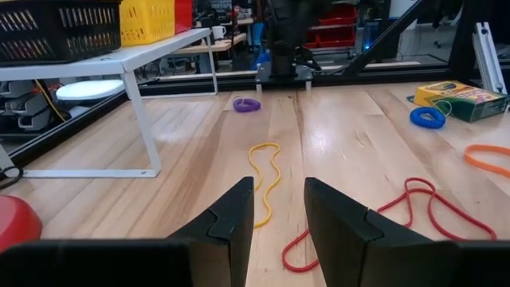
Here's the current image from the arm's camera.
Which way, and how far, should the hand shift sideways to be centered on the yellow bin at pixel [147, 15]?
6.1 in to the left
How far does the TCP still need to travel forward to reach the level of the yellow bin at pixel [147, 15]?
10.8 in
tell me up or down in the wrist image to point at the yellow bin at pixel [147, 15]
Up
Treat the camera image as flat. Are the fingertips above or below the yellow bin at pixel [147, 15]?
Below
